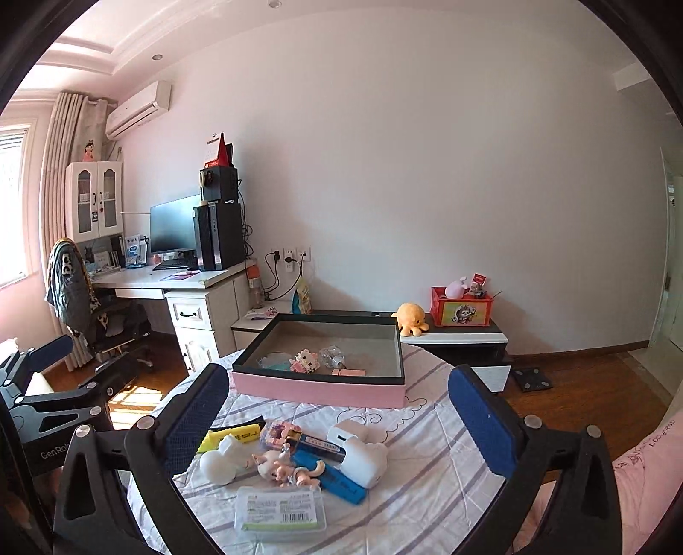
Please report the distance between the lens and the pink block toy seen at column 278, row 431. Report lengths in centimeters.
31.7 centimeters

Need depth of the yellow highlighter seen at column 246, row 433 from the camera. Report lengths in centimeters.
30.9 centimeters

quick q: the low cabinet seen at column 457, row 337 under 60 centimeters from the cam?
No

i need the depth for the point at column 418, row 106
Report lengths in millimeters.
1219 millimeters

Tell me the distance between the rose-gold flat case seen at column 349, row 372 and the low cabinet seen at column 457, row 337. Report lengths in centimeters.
99.5 centimeters

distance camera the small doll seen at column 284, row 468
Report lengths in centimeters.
23.6 centimeters

